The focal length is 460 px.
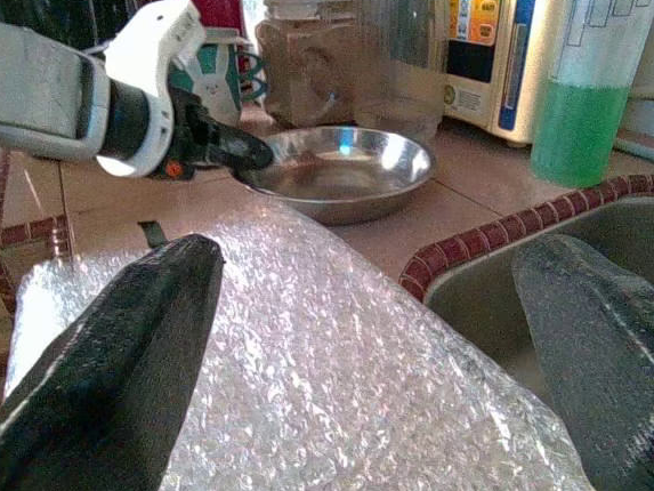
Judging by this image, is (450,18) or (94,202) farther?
(450,18)

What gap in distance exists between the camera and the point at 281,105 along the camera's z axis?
0.50 meters

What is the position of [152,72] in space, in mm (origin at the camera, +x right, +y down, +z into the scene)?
(-104, -103, 271)

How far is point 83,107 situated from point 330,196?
18.2 centimetres

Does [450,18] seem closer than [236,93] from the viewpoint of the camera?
Yes

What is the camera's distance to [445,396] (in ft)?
0.58

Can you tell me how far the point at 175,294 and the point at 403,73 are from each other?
1.384 feet

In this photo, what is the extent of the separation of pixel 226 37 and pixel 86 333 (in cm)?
45.5

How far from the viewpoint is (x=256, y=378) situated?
0.19m

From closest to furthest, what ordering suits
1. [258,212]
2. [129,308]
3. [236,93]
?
[129,308]
[258,212]
[236,93]

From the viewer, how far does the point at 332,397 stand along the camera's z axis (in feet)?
0.59

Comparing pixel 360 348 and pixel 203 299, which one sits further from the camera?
pixel 360 348

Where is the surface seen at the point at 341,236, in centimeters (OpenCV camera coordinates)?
(1.0, -0.6, 31.2)

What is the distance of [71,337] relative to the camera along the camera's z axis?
63 millimetres

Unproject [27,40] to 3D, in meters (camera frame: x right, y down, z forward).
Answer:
(-0.144, -0.099, 0.219)

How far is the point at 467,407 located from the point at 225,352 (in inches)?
4.08

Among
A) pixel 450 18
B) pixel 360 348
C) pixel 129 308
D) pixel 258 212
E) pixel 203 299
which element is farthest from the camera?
pixel 450 18

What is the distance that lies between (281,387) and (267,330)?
0.04 metres

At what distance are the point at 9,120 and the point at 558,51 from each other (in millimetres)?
359

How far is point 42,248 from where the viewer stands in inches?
13.47

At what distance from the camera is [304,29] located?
0.44 m

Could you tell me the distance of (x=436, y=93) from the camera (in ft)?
1.47

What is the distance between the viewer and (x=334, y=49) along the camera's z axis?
449 mm
